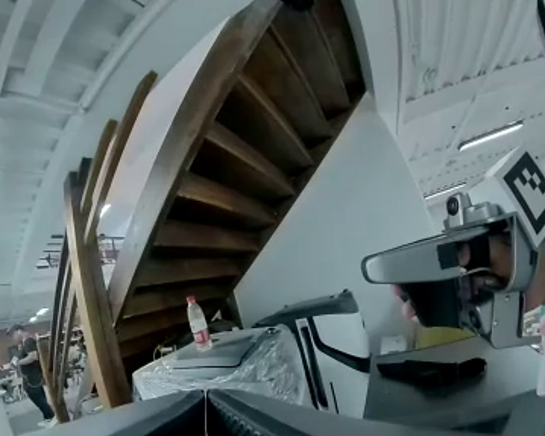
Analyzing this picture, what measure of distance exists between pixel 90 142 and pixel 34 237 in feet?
4.995

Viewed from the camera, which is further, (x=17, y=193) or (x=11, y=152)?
(x=17, y=193)

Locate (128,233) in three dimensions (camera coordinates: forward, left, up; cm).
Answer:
(100.9, 71.5, -4.7)

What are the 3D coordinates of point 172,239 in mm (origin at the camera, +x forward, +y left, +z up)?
(1116, 513, -96)

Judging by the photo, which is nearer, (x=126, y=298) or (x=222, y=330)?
(x=126, y=298)

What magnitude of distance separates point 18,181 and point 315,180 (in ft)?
7.791

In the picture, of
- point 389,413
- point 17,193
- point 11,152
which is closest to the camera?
point 389,413

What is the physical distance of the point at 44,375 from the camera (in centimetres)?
141.0

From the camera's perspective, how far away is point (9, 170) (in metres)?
0.995

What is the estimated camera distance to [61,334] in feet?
4.252

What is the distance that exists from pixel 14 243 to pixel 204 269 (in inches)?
95.37

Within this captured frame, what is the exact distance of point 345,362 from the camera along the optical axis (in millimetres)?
1222

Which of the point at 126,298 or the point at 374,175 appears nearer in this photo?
the point at 126,298

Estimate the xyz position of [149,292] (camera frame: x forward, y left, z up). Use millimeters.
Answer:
(1296, 796, -470)

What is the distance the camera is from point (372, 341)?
5.392ft

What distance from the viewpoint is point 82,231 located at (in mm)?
1076

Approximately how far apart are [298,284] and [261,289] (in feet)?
1.134

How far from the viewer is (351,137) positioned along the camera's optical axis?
1.928m

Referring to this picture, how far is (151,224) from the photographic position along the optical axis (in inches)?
36.77

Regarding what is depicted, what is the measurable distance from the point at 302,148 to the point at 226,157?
69.4cm

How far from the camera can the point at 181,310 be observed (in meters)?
1.690

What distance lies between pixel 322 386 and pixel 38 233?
283.5 centimetres

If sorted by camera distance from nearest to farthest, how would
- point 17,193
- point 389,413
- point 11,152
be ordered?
1. point 389,413
2. point 11,152
3. point 17,193
